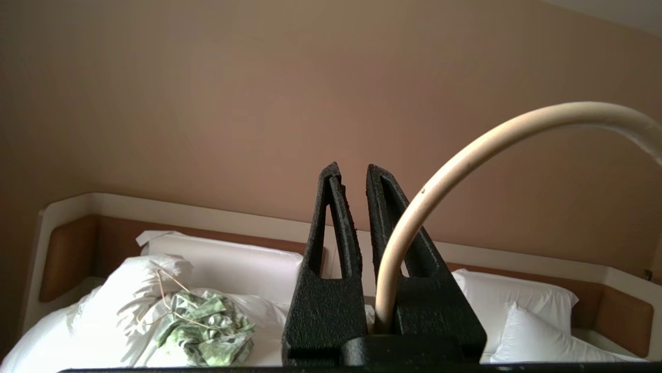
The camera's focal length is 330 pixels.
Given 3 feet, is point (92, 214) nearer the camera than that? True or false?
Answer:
False
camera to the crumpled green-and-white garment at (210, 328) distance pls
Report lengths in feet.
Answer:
3.2
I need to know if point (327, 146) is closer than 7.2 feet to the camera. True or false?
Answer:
True
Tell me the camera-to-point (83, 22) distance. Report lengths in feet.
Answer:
4.6
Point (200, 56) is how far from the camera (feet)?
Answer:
4.9
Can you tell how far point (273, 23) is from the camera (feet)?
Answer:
4.9
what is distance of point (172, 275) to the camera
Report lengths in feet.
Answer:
3.7
